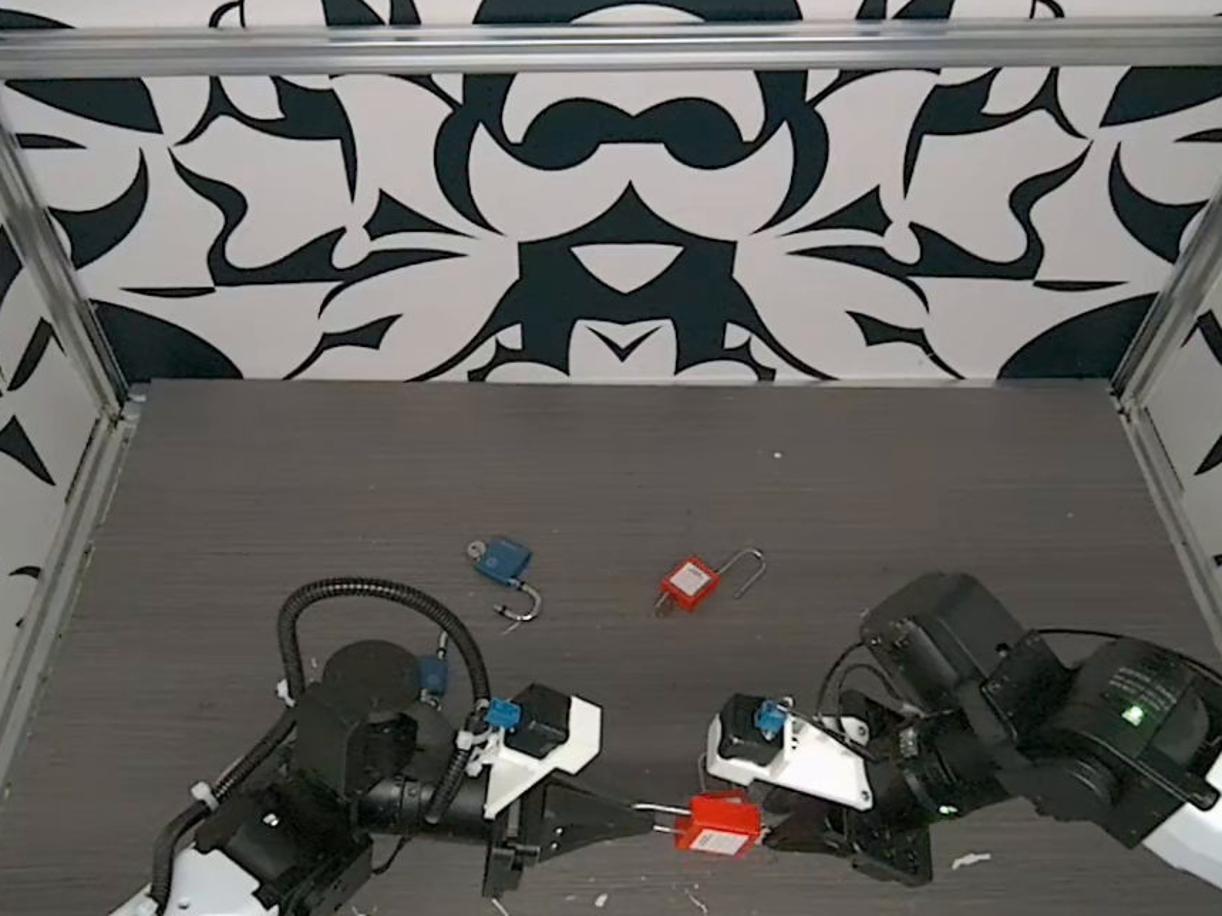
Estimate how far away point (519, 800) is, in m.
0.63
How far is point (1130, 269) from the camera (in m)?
1.17
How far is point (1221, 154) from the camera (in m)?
1.06
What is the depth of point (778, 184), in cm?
110.4
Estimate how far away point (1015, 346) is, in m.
1.25
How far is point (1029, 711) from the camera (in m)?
0.53
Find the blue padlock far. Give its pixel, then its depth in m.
(504, 559), 1.078 m
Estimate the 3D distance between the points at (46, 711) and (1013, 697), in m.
0.84
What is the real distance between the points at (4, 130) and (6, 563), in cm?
41.9
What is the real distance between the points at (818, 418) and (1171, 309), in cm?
39.5
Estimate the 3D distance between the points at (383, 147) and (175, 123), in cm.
19.8
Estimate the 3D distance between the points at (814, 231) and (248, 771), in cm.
79.5
